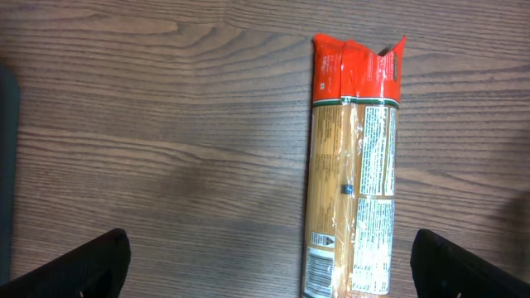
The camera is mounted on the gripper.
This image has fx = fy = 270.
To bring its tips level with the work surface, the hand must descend 18 cm.
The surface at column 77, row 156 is 0 cm above the work surface.
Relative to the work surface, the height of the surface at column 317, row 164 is 3 cm.
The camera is 27 cm above the work surface.
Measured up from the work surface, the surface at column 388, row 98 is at 4 cm.
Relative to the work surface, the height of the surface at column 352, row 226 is 4 cm.
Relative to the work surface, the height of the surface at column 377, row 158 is 5 cm.
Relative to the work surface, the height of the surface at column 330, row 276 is 4 cm.
